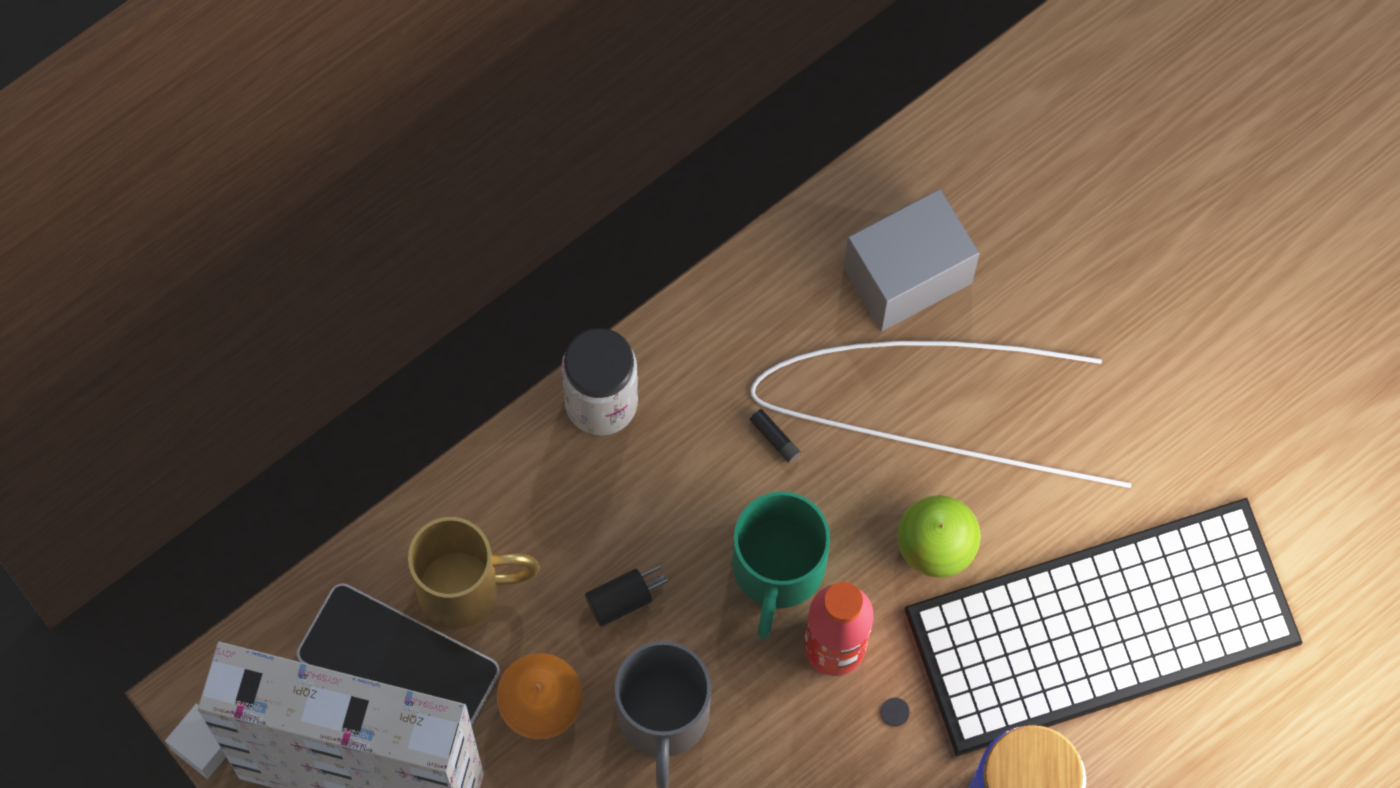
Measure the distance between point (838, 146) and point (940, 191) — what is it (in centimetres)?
110.4

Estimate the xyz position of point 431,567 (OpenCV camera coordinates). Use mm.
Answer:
(-222, 143, 3007)

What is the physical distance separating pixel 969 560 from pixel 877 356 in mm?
204

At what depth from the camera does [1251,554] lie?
9.852ft

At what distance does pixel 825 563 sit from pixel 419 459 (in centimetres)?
113.5

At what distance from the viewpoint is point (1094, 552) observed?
300.5 centimetres

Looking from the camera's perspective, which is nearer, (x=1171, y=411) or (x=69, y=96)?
(x=69, y=96)

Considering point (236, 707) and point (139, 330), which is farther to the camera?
point (139, 330)

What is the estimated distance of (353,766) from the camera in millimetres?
2758

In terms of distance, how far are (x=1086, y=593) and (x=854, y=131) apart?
123.4 cm

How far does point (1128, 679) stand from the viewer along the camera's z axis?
2.972m

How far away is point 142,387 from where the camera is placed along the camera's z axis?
352.6cm

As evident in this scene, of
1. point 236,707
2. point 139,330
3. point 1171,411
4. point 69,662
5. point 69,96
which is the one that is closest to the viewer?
point 236,707

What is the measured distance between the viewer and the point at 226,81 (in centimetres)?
305.5

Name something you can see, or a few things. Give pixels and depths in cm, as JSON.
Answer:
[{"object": "bottle", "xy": [838, 629], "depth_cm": 286.4}, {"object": "phone", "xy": [395, 650], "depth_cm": 298.2}]

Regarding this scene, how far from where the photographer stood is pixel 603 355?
294.0cm

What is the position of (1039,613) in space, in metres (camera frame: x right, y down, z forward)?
(0.279, 0.180, 2.990)

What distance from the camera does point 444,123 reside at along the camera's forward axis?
11.467 feet
